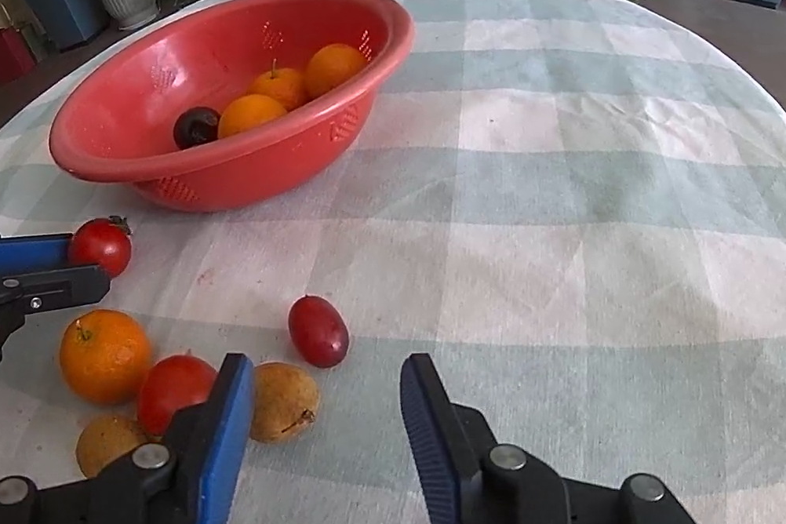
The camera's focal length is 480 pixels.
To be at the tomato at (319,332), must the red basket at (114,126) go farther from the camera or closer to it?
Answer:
Closer.
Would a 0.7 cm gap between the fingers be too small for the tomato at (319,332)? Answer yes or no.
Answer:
Yes.
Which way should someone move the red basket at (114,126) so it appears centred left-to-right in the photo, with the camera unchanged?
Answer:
Right.
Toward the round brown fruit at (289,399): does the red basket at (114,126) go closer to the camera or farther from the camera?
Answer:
Closer.
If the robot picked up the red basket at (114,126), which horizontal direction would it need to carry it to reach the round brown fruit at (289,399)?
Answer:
Right.
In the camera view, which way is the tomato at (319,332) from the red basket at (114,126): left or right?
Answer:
Right.
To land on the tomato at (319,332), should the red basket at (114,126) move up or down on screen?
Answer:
Down.
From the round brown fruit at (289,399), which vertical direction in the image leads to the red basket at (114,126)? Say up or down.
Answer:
Up.
